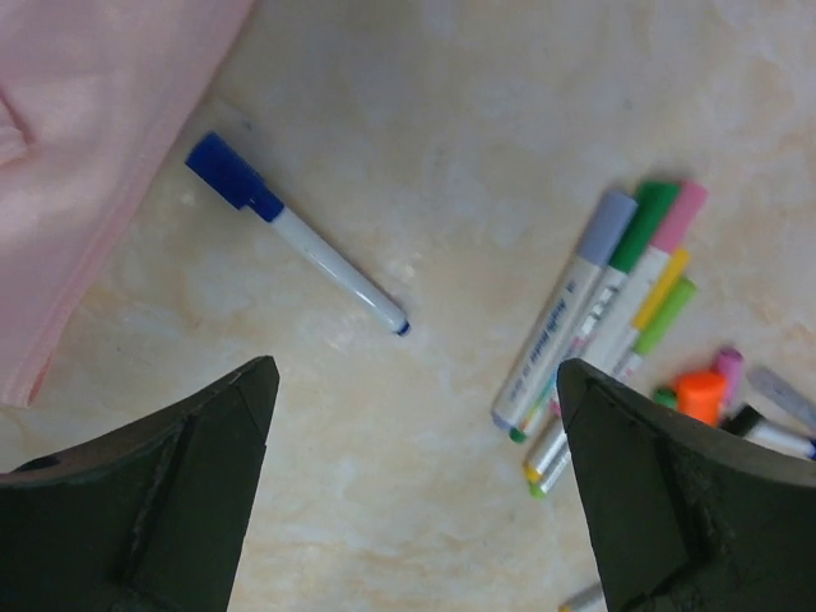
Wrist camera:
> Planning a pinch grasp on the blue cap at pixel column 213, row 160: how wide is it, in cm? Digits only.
1.4
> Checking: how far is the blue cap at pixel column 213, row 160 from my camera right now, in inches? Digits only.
6.2
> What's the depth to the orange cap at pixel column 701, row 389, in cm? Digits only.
26.1
